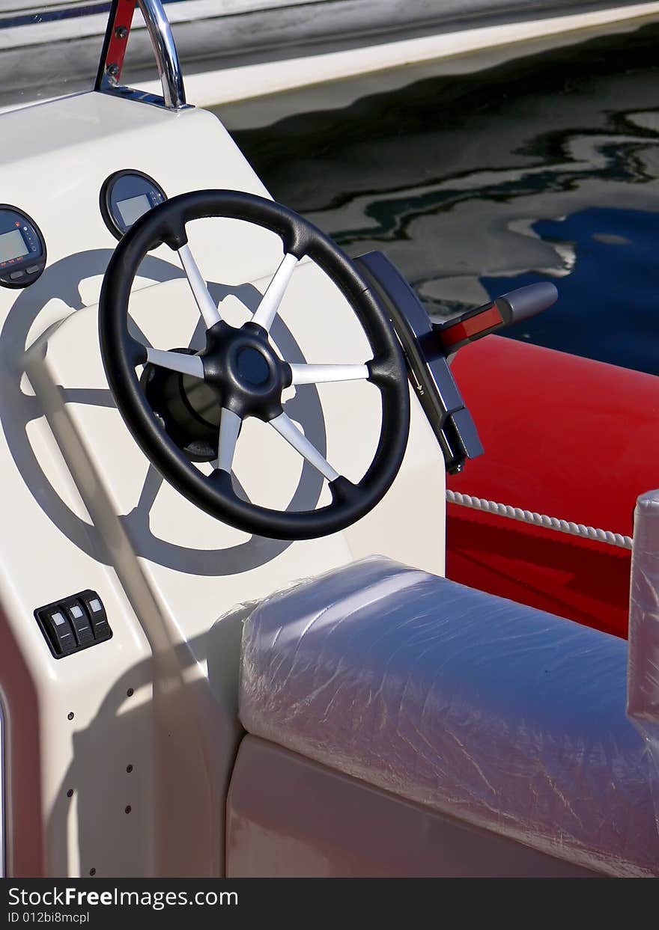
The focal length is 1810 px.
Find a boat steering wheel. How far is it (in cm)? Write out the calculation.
Location: (249, 366)
Opposite edges: (152, 210), (350, 523)
Size in pixels = sqrt((350 - 152)**2 + (523 - 210)**2) = 370 px
Physical size ~ 33.7 cm
Depth = focal length * physical size / size in pixels = 1810 * 33.7 / 370 = 164.9 cm
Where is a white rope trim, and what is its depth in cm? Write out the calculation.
Location: (539, 519)
Opposite edges: (445, 494), (630, 543)
Size in pixels = sqrt((630 - 445)**2 + (543 - 494)**2) = 191 px
Physical size ~ 23.0 cm
Depth = focal length * physical size / size in pixels = 1810 * 23.0 / 191 = 218.0 cm
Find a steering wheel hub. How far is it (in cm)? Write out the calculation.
Location: (245, 370)
Opposite edges: (215, 324), (275, 416)
Size in pixels = sqrt((275 - 215)**2 + (416 - 324)**2) = 110 px
Physical size ~ 9.9 cm
Depth = focal length * physical size / size in pixels = 1810 * 9.9 / 110 = 162.9 cm
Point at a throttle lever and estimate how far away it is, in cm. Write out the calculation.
Location: (495, 315)
Opposite edges: (439, 340), (556, 289)
Size in pixels = sqrt((556 - 439)**2 + (340 - 289)**2) = 128 px
Physical size ~ 13.0 cm
Depth = focal length * physical size / size in pixels = 1810 * 13.0 / 128 = 183.8 cm
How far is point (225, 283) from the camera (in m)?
1.858
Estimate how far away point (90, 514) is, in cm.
167.5
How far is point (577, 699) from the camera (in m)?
1.403
